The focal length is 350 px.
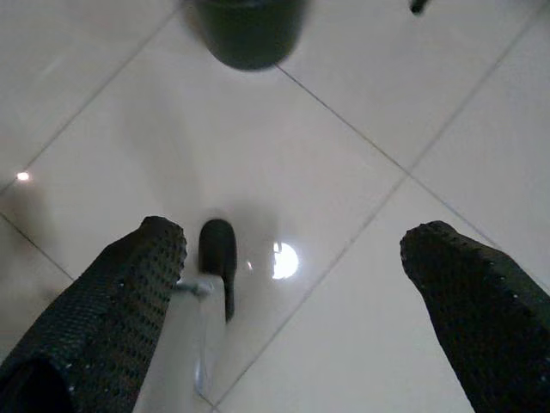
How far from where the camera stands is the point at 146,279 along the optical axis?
0.248ft

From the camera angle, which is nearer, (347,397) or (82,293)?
(82,293)

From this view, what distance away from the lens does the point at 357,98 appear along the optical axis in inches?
25.84

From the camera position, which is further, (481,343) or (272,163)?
(272,163)

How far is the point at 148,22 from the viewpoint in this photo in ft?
2.121

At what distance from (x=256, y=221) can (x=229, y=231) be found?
0.051 meters

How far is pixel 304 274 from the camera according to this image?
0.624m

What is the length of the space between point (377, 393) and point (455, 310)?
0.626 metres

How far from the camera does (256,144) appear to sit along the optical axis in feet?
2.091

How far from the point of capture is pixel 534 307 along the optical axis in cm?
6.0

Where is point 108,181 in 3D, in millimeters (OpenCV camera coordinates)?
(-304, -41, 618)

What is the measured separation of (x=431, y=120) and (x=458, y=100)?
6.9cm

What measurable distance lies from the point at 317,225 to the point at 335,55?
1.083 ft

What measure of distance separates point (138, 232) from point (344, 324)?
58.9cm

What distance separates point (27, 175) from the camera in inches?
24.24

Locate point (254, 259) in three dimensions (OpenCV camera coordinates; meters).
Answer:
(-0.039, 0.101, 0.622)

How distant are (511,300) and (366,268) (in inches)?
23.17

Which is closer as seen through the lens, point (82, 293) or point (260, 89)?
point (82, 293)

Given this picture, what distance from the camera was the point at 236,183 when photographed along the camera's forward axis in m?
0.630

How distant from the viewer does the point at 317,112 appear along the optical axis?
0.648 meters

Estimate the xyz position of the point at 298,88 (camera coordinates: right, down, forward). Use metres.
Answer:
(0.042, -0.219, 0.650)
